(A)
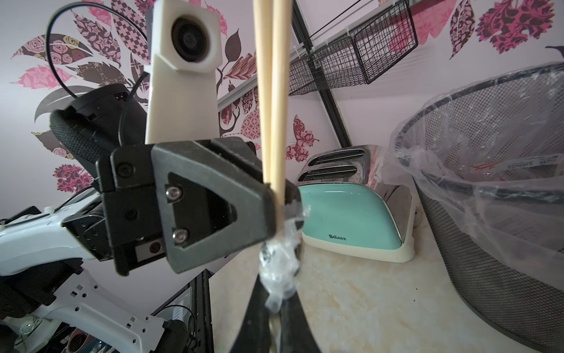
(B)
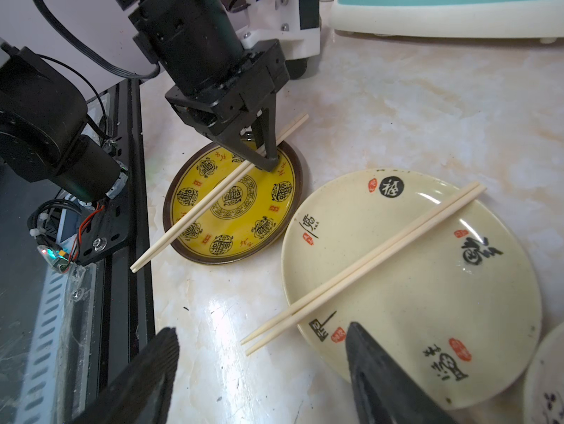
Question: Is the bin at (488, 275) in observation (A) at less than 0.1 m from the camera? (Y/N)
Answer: N.

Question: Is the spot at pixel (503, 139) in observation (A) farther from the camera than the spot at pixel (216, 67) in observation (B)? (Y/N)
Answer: Y.

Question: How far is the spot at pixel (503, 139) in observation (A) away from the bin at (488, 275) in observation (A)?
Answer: 0.189 m.

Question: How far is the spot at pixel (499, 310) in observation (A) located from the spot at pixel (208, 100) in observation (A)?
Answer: 0.421 m.

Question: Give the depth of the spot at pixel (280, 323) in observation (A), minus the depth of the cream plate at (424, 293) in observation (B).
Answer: -0.105 m.

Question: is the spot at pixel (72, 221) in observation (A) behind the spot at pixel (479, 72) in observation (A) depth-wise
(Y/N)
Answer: N.

